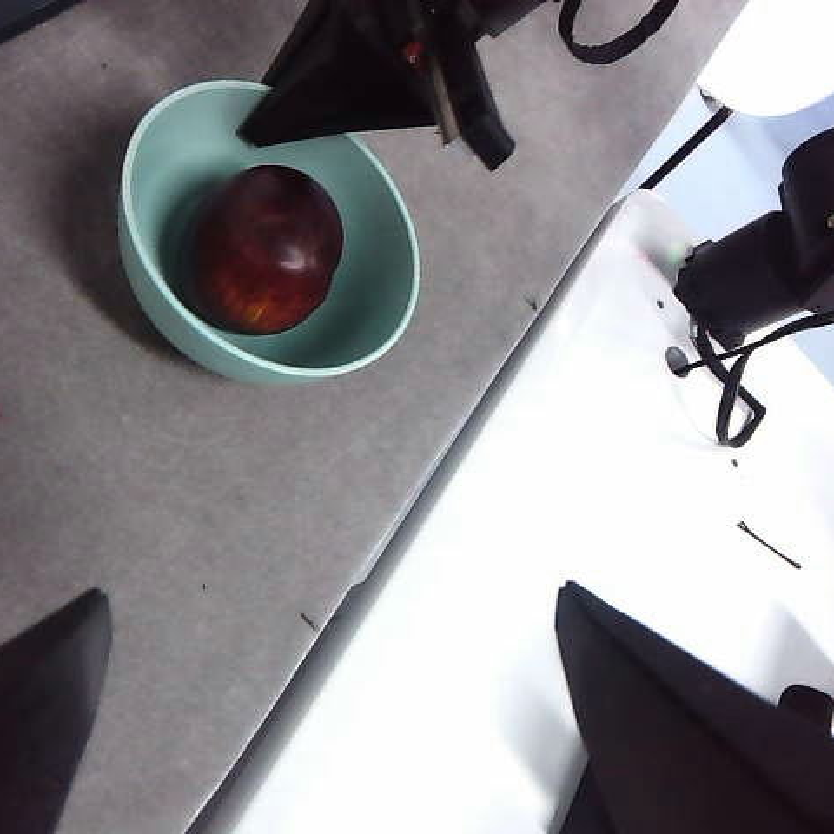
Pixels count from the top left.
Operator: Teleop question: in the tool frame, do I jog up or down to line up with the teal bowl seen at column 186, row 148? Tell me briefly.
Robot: Go up.
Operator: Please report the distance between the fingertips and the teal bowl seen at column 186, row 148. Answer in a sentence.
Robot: The separation between the fingertips and the teal bowl seen at column 186, row 148 measures 24.4 cm.
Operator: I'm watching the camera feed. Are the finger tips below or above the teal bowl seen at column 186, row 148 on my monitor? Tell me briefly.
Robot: In the photo, the finger tips are below the teal bowl seen at column 186, row 148.
